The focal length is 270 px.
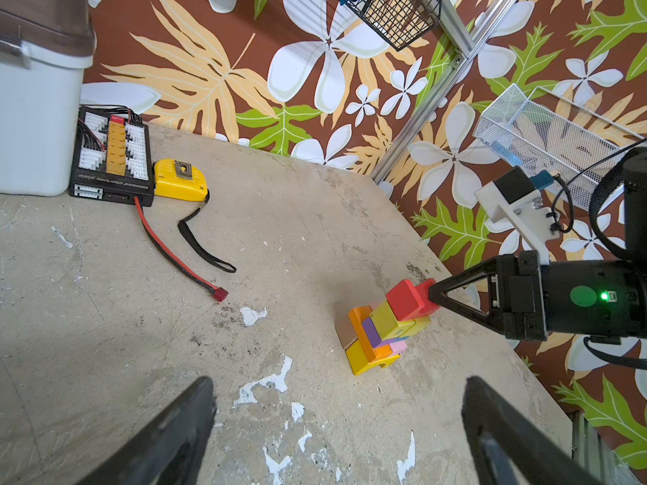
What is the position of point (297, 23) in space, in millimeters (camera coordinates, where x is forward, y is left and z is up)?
(456, 42, 344)

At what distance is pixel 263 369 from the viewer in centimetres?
26.4

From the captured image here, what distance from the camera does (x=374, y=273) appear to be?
1.570ft

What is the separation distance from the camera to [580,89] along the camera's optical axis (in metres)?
0.531

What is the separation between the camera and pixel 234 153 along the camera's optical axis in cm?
49.2

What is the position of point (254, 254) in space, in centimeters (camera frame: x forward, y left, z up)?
(35.7, 8.7, -1.4)

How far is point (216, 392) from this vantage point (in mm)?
232

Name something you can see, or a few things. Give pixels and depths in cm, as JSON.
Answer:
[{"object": "tower", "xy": [377, 336], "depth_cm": 29.1}]

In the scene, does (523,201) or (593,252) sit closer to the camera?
(523,201)

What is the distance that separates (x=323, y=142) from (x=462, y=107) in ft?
1.266

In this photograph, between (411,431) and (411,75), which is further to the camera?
(411,75)

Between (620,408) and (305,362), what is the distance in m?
0.671

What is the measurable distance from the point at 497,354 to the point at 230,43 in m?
0.709

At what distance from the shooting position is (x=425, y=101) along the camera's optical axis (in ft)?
2.443

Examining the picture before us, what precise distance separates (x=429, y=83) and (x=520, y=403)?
2.330ft

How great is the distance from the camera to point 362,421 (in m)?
0.283

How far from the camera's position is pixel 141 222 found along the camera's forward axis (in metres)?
0.301

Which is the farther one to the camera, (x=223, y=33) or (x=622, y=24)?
(x=622, y=24)
